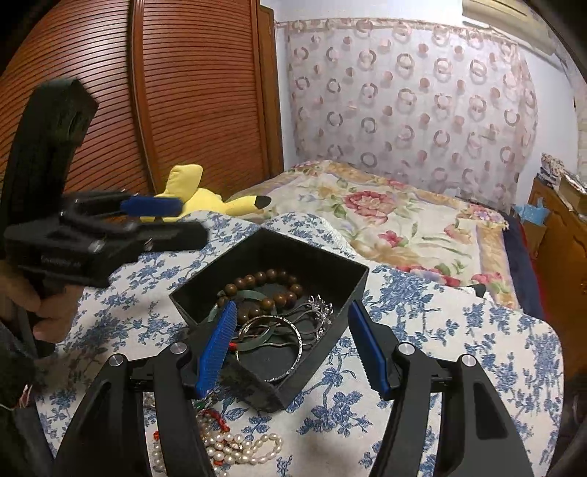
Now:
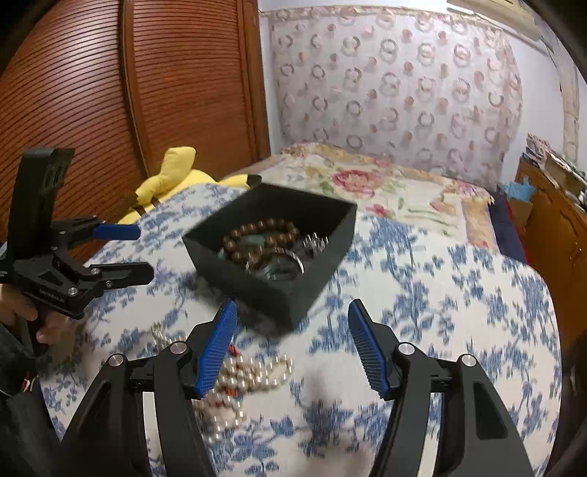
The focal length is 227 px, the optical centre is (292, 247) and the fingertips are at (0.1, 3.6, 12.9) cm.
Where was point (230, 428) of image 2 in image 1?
out of view
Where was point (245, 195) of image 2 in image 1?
[243, 241]
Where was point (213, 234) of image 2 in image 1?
[206, 289]
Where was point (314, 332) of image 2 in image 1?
[308, 412]
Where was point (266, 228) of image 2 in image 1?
[266, 279]
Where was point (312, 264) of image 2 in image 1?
[311, 341]
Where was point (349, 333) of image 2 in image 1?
[345, 413]
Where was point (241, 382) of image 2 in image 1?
[227, 456]
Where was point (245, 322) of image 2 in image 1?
[236, 394]
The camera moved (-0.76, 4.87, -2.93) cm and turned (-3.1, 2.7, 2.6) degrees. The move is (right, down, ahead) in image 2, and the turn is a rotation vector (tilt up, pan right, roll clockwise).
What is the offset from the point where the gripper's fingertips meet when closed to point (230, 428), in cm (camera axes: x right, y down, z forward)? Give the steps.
In image 1: out of view, so can't triangulate
Estimated depth ≈ 12.0 cm
Right of the camera ≈ -4.4 cm
Down from the camera ≈ 13.1 cm
From the fingertips = (right, down, depth) - fingertips = (-4.4, 13.1, 12.0) - (0.1, 3.6, 12.9) = (-4.5, 9.5, -0.9) cm
Between the fingers? no
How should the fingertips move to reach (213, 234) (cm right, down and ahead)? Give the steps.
In image 1: (206, 289)
Lens distortion: too large to triangulate
Estimated depth ≈ 23.7 cm
Right of the camera ≈ -8.6 cm
Down from the camera ≈ -1.5 cm
From the fingertips = (right, down, depth) - fingertips = (-8.6, -1.5, 23.7) - (0.1, 3.6, 12.9) = (-8.7, -5.1, 10.8) cm
Between the fingers? no
